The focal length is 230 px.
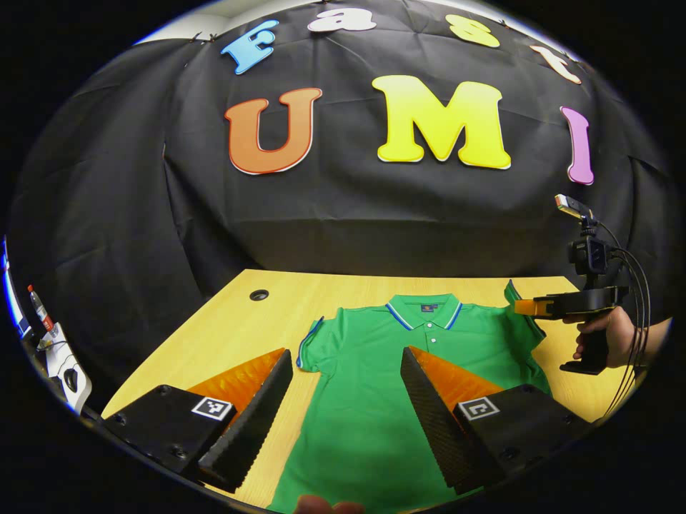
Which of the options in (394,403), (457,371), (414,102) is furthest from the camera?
(414,102)

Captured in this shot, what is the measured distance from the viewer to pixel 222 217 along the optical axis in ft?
2.050

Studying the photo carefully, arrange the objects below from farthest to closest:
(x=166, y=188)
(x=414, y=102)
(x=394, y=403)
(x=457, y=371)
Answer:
(x=166, y=188)
(x=414, y=102)
(x=394, y=403)
(x=457, y=371)

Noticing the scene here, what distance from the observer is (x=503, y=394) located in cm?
6.1

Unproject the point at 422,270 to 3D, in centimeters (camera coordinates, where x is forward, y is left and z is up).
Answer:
(58.6, -21.4, -4.2)

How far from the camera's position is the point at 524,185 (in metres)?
0.411

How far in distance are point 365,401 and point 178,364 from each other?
345mm

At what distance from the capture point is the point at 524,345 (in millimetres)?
260

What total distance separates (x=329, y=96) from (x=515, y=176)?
0.519 metres

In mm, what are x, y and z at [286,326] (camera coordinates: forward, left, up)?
(435, 116, -160)

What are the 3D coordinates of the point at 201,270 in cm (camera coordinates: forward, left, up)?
(70.6, 50.5, -5.1)

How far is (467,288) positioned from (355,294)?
0.942 ft

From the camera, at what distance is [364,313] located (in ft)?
1.529

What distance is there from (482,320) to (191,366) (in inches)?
22.10

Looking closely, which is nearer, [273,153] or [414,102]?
[414,102]

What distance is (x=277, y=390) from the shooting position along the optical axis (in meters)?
0.103

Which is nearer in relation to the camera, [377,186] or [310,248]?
[377,186]

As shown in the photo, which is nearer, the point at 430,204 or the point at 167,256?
the point at 430,204

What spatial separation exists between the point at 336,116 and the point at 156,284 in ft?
2.508

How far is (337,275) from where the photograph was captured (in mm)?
634

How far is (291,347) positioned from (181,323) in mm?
550

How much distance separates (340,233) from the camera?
58.4cm

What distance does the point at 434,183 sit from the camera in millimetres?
477
